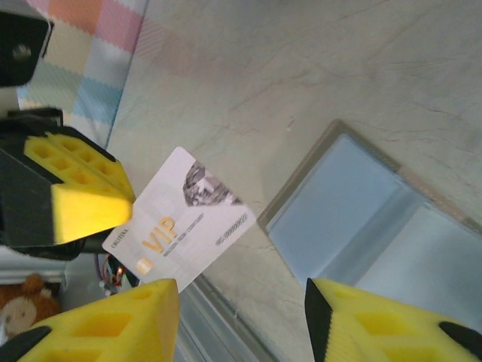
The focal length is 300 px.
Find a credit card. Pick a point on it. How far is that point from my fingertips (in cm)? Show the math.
Where the fingertips would meet: at (242, 293), depth ≈ 9.3 cm
Credit card: at (181, 219), depth ≈ 15.7 cm
Ahead = object depth - fingertip depth = 15.7 - 9.3 = 6.4 cm
Right of the fingertips ≈ -3.1 cm
Down from the fingertips ≈ -1.5 cm
Total distance = √(ahead² + right² + down²) = √(6.4² + (-3.1)² + (-1.5)²) = 7.3 cm
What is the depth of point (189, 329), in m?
0.304
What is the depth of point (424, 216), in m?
0.151
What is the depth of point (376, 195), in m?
0.173
